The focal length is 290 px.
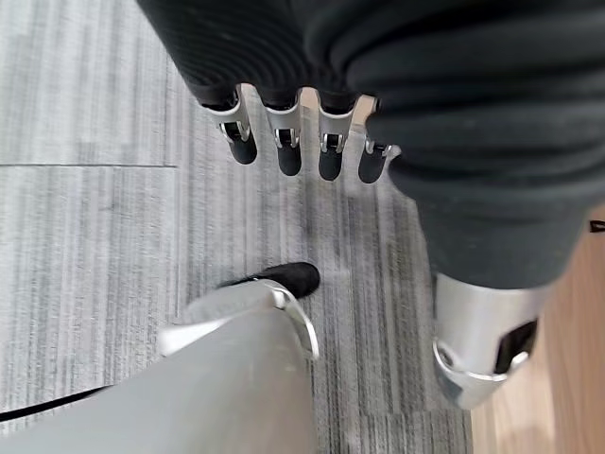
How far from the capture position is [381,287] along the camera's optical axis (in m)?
0.54

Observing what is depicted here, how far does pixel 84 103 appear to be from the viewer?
20.90 inches

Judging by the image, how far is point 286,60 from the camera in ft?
0.23

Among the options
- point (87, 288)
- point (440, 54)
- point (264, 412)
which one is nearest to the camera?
point (440, 54)

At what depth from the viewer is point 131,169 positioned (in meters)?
0.53

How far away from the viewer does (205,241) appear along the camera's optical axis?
52.4 cm

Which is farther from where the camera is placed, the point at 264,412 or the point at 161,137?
the point at 161,137

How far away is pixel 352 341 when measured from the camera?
52.5 centimetres

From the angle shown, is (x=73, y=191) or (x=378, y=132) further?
(x=73, y=191)

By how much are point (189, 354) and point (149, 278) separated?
0.46m

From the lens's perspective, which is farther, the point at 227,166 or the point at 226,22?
the point at 227,166

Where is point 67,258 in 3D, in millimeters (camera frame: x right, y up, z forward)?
(-405, -25, 500)

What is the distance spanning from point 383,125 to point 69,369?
0.62 m

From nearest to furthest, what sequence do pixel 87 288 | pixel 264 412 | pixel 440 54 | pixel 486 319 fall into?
pixel 440 54
pixel 486 319
pixel 264 412
pixel 87 288

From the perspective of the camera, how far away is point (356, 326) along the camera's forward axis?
0.53 m

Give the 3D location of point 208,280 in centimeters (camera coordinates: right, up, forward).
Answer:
(-17.5, -6.4, 51.7)

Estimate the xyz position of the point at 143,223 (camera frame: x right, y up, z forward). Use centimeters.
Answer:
(-28.8, 3.5, 51.7)

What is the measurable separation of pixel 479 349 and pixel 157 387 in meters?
0.09

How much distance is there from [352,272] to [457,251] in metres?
0.48

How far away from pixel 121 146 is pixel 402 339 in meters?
0.61

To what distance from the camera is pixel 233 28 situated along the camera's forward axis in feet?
0.20

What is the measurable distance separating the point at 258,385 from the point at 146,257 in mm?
485

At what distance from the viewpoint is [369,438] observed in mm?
508
